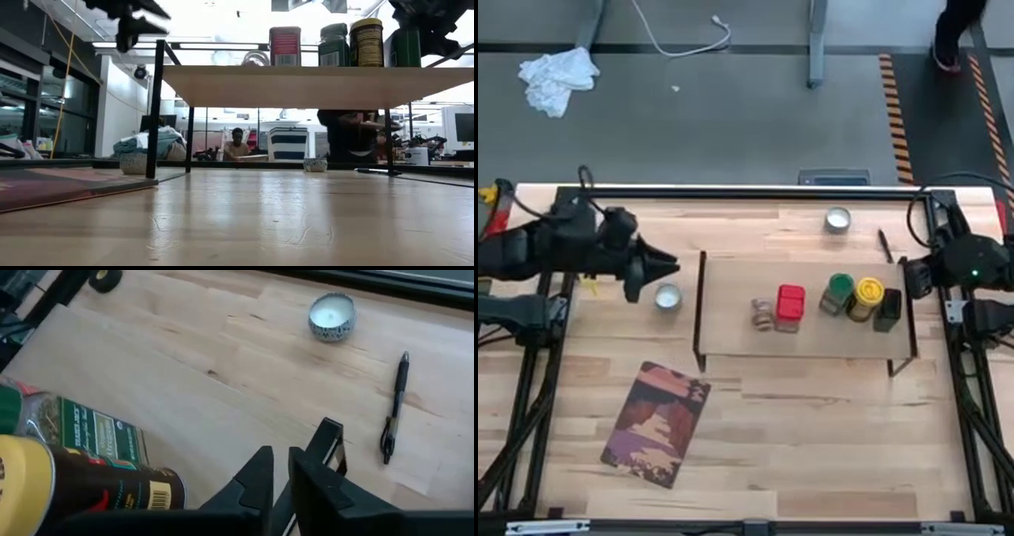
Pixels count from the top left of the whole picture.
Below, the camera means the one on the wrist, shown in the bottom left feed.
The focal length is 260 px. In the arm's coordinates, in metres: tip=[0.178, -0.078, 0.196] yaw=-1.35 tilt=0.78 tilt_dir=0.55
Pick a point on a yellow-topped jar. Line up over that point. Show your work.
Yellow-topped jar: pixel (47, 487)
Where the gripper would land: (324, 492)
Error right in the image: about -0.087 m
Error up in the image: about -0.013 m
Image right, in the arm's axes = (cos(yaw), sin(yaw)) = (cos(-1.35), sin(-1.35)) = (0.219, -0.976)
Image up, in the arm's axes = (-sin(yaw), cos(yaw)) = (0.976, 0.219)
Move = error right * image right + error up * image up = -0.087 * (0.219, -0.976) + (-0.013) * (0.976, 0.219) = (-0.032, 0.082) m
New position = tip + move = (0.178, -0.078) + (-0.032, 0.082) = (0.146, 0.004) m
Distance to move = sqrt((-0.032)^2 + 0.082^2) = 0.088 m
Lined up before moving (within 0.02 m)? 0.088 >= 0.02, so no
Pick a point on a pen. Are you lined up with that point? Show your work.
Pen: pixel (395, 408)
Where the gripper would land: (324, 492)
Error right in the image: about 0.091 m
Error up in the image: about 0.091 m
Image right, in the arm's axes = (cos(yaw), sin(yaw)) = (cos(-1.35), sin(-1.35)) = (0.219, -0.976)
Image up, in the arm's axes = (-sin(yaw), cos(yaw)) = (0.976, 0.219)
Move = error right * image right + error up * image up = 0.091 * (0.219, -0.976) + 0.091 * (0.976, 0.219) = (0.109, -0.069) m
New position = tip + move = (0.178, -0.078) + (0.109, -0.069) = (0.287, -0.147) m
Distance to move = sqrt(0.109^2 + (-0.069)^2) = 0.129 m
Lined up (within 0.02 m)? 0.129 >= 0.02, so no
